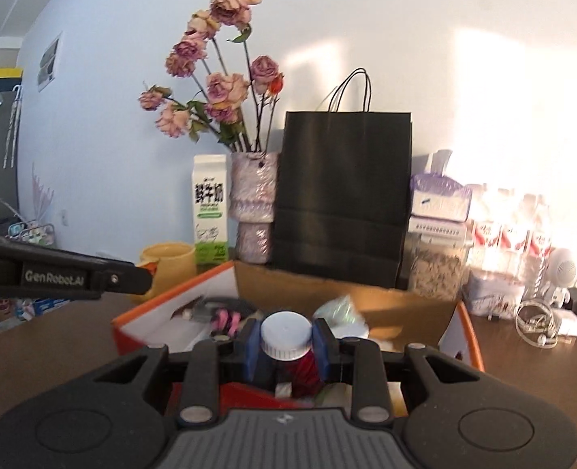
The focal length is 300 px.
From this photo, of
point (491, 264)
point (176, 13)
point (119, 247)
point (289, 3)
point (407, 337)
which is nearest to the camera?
point (407, 337)

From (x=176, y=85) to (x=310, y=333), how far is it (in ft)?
3.050

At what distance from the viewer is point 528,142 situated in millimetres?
453

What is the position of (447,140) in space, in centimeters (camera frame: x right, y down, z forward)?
(32.5, -19.8, 53.5)

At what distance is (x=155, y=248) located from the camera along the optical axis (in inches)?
19.38

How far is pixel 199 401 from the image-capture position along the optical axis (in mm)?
58

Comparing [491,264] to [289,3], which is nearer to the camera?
[491,264]

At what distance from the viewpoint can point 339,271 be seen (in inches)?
22.36

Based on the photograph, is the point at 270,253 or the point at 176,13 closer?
the point at 270,253

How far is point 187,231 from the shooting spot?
0.889 m

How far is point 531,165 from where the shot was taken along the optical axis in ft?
1.508

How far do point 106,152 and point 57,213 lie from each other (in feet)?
2.274

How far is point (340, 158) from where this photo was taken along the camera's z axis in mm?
543

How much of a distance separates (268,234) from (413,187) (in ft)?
1.054

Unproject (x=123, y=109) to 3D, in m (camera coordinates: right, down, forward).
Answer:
(-0.620, -0.485, 0.953)

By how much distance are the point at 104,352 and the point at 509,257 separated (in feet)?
2.271

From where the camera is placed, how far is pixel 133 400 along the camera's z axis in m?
0.053

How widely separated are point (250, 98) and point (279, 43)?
7.68 inches

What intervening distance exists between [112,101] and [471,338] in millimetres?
1327

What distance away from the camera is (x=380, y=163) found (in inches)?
19.83

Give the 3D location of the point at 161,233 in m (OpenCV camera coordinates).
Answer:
(-0.424, -0.008, 0.948)

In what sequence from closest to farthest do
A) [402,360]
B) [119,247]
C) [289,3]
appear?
[402,360] → [289,3] → [119,247]

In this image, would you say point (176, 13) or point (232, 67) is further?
point (176, 13)
